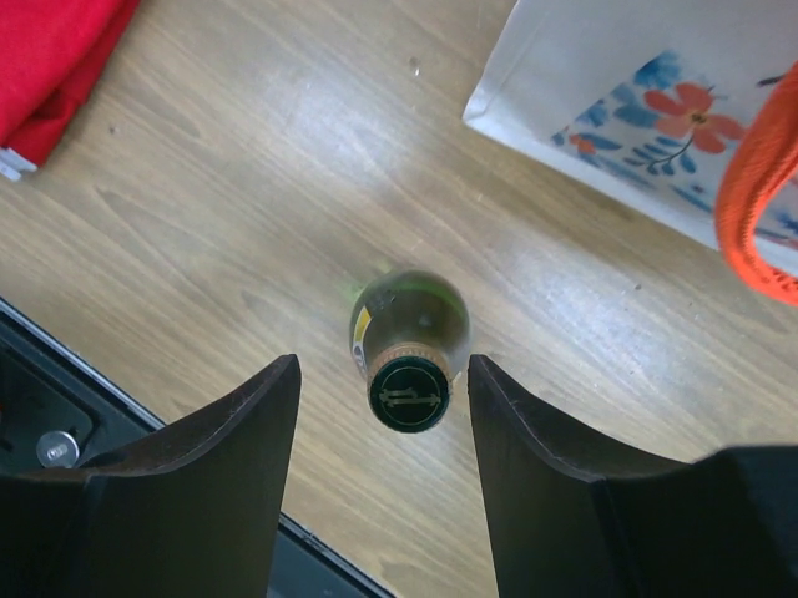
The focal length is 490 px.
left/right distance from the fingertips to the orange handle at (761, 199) 11.9 centimeters right
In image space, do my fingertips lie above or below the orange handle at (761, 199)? below
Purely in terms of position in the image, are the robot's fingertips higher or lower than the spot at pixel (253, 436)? higher
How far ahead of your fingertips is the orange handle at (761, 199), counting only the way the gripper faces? 4.1 centimeters
